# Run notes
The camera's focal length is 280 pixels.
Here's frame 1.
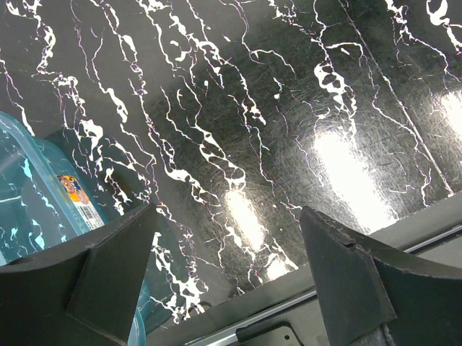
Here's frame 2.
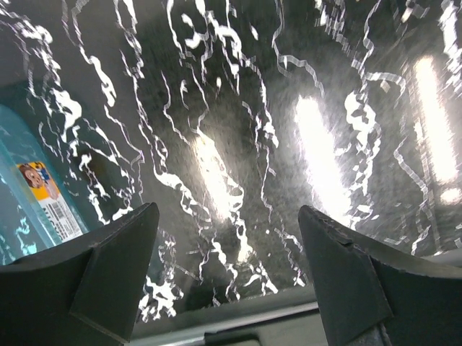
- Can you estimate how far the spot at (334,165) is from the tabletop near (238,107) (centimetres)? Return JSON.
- {"result_cm": 12.1}
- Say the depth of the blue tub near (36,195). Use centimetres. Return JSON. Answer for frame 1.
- {"result_cm": 41.5}
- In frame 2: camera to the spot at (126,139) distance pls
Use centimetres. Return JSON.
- {"result_cm": 31.9}
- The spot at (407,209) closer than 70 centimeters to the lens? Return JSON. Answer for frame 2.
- {"result": true}
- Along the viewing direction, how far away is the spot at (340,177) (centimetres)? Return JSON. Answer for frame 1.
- {"result_cm": 32.9}
